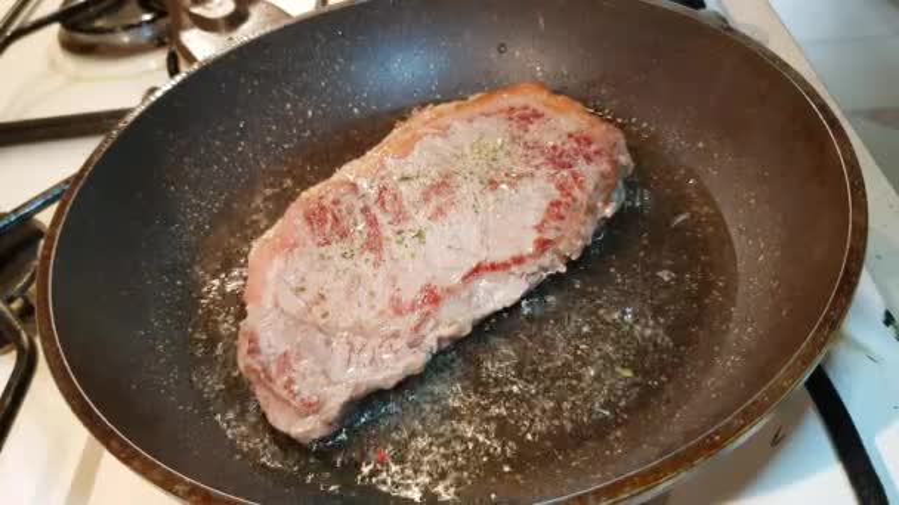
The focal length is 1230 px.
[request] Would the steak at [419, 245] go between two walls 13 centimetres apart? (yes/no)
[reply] yes
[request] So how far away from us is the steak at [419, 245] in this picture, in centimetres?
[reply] ~46.4 centimetres
